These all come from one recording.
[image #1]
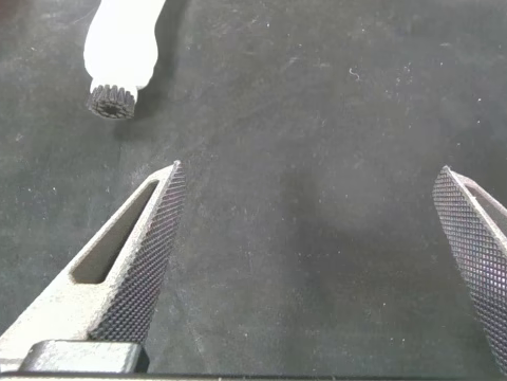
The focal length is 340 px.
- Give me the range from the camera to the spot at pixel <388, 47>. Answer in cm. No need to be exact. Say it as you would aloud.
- twenty-eight centimetres
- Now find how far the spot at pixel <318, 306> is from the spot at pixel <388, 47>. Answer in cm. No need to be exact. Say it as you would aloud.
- twenty-two centimetres
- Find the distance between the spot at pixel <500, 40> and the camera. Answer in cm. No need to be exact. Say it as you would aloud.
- twenty-seven centimetres
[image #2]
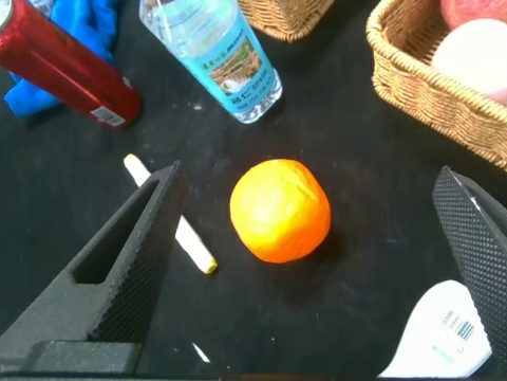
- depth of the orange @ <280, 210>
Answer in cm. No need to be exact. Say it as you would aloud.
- twenty-three centimetres
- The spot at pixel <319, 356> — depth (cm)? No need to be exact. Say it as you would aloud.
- twenty-five centimetres
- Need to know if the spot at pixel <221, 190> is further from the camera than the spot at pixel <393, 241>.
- yes
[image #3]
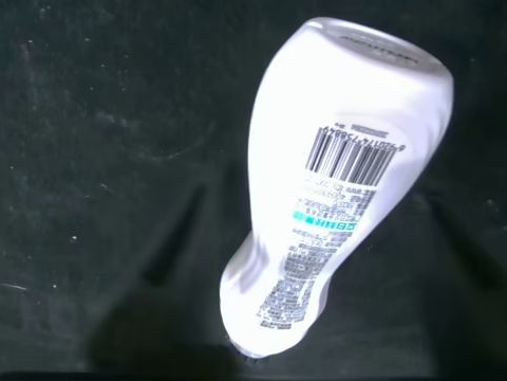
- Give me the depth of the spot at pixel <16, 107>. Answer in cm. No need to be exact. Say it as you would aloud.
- twelve centimetres
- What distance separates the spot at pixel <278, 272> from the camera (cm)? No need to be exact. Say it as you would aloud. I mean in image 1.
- twenty-four centimetres
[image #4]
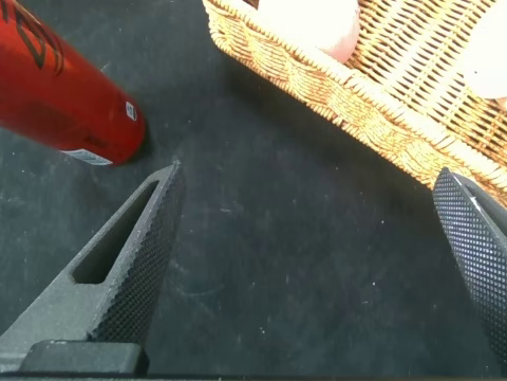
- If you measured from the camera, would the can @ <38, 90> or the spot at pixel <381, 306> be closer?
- the can @ <38, 90>
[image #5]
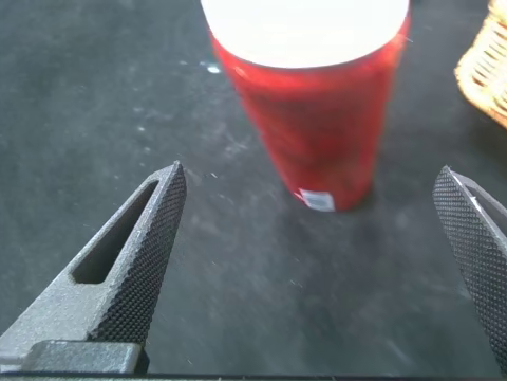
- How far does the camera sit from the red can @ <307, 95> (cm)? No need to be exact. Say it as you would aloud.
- nine centimetres
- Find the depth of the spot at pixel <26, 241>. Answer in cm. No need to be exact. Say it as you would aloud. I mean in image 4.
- twenty-six centimetres
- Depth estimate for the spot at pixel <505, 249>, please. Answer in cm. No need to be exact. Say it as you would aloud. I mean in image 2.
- eight centimetres
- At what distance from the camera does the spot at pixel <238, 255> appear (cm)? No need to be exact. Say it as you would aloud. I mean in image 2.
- thirty centimetres
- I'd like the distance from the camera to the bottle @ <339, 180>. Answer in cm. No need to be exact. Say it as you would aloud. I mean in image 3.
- eight centimetres
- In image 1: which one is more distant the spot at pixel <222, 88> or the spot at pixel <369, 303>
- the spot at pixel <222, 88>
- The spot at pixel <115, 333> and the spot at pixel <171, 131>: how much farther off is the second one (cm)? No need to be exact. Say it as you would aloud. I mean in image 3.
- four centimetres
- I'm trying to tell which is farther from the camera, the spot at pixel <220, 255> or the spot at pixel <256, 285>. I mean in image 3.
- the spot at pixel <220, 255>
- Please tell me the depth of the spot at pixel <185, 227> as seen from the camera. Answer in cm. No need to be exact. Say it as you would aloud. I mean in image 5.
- twenty-four centimetres
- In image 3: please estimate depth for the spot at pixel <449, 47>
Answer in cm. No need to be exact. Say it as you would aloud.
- nine centimetres
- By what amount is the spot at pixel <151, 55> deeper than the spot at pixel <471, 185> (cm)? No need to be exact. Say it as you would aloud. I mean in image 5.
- nineteen centimetres
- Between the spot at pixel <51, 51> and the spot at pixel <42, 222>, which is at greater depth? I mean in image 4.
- the spot at pixel <42, 222>
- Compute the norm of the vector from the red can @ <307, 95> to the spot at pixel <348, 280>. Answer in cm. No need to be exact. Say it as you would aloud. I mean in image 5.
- fourteen centimetres
